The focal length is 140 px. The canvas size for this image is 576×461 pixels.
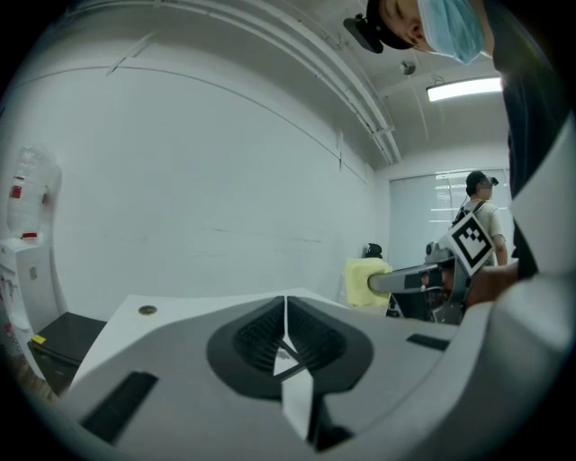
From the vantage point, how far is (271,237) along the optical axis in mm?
992

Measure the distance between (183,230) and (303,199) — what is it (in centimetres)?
94.7

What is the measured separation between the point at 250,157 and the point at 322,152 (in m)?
0.883

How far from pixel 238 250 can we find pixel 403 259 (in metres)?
2.551

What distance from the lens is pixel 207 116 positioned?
26.27 inches

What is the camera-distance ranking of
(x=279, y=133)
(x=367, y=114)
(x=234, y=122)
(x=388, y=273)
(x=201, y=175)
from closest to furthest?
1. (x=388, y=273)
2. (x=201, y=175)
3. (x=234, y=122)
4. (x=279, y=133)
5. (x=367, y=114)

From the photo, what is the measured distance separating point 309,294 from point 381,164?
9.777 ft

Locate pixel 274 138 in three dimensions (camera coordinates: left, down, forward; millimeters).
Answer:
(105, -766, 1001)

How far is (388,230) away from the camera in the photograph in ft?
7.004

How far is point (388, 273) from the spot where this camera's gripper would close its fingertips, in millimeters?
139

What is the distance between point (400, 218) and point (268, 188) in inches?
93.68

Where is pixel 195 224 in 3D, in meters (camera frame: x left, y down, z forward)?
(0.522, -0.032, 0.688)

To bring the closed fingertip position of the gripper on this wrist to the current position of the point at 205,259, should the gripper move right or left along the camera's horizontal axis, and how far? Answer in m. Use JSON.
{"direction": "left", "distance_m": 0.489}

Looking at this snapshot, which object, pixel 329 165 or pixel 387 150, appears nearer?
pixel 329 165

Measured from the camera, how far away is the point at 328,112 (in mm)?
1519

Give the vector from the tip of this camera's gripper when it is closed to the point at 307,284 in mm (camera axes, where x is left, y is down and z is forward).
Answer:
(-179, 465, 1115)

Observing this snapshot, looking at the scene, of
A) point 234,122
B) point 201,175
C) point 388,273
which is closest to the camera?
point 388,273

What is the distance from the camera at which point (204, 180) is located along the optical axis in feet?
2.326

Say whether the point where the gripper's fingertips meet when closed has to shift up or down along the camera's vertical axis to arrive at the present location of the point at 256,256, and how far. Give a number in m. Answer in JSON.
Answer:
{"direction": "down", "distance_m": 0.127}

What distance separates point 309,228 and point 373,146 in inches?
110.63

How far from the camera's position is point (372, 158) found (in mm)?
2461

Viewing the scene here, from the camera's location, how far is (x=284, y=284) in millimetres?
1067

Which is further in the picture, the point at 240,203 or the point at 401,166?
the point at 401,166

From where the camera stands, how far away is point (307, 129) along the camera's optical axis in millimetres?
1235

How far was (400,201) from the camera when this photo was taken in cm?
203.4

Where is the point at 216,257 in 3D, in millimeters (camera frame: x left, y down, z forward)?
(429, 168, 758)

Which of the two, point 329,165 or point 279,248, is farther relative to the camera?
point 329,165
